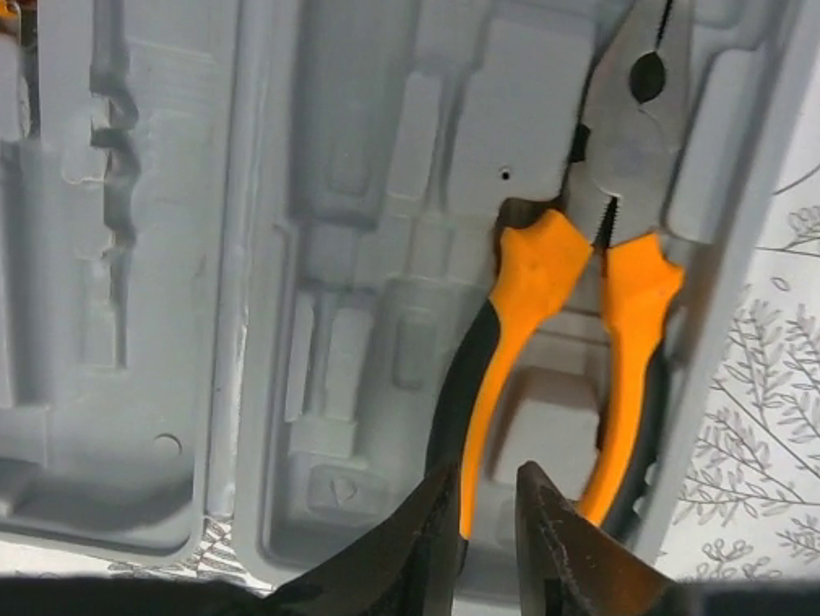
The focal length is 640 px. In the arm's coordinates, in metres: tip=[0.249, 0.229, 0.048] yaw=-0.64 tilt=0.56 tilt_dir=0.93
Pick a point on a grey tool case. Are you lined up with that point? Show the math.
Grey tool case: pixel (229, 251)
Spot straight below the gripper: (487, 444)
Error right in the picture ≈ -0.064 m
Error up in the picture ≈ 0.049 m
Picture right, in the arm's axes = (cos(yaw), sin(yaw)) = (cos(-0.64), sin(-0.64)) = (0.802, -0.597)
Picture up, in the arm's axes = (-sin(yaw), cos(yaw)) = (0.597, 0.802)
Move = error right · picture right + error up · picture up = -0.064 · (0.802, -0.597) + 0.049 · (0.597, 0.802) = (-0.022, 0.078) m
New position = tip + move = (0.249, 0.229) + (-0.022, 0.078) = (0.227, 0.307) m
Length of the move = √((-0.022)² + 0.078²) = 0.081 m
Lined up (within 0.02 m)? 0.081 ≥ 0.02, so no
